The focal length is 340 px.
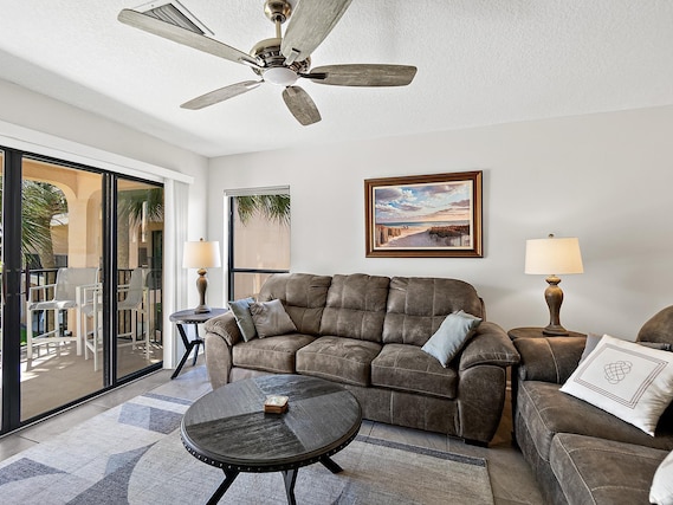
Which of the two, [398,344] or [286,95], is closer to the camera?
[286,95]

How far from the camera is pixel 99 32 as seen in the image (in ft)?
6.10

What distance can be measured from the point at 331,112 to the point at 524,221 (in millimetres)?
2010

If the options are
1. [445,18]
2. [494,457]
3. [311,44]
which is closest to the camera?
[311,44]

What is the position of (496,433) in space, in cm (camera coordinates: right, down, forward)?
(112, 127, 243)

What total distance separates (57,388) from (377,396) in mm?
2663

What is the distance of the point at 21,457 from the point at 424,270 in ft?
11.0

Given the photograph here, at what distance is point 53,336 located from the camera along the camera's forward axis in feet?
9.28

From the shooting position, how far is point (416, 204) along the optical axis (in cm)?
349

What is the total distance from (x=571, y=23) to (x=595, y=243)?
6.30 feet

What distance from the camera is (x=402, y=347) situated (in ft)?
9.06

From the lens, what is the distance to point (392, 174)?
3.61 m

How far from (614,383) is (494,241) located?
171cm

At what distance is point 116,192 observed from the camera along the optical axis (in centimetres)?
330

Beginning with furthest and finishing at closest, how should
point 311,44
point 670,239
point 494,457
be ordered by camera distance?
point 670,239 > point 494,457 > point 311,44

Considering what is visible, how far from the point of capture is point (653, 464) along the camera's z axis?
4.31 feet

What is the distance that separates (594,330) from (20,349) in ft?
15.1

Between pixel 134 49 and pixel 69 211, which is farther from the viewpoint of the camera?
pixel 69 211

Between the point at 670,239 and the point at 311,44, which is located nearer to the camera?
the point at 311,44

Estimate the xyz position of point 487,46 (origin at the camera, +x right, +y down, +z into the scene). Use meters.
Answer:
(0.88, -1.20, 2.02)

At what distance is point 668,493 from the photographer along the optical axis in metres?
1.07

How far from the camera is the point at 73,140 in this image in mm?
2814

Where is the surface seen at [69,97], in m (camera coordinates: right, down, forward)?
(-2.06, -1.20, 2.64)
